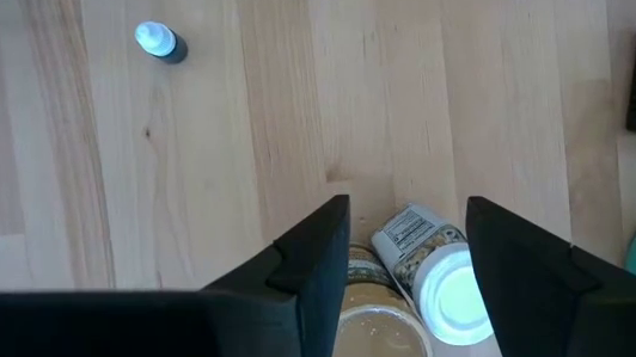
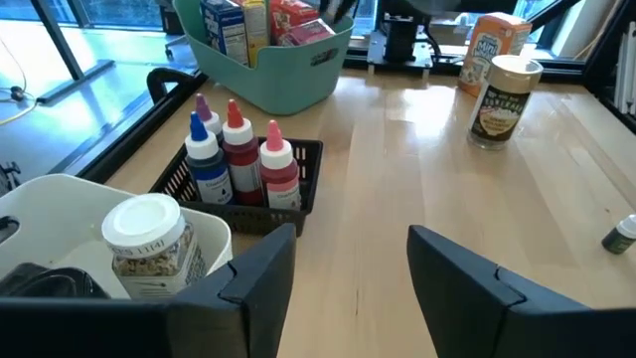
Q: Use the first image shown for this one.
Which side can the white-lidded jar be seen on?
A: right
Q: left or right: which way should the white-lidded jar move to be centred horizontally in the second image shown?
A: right
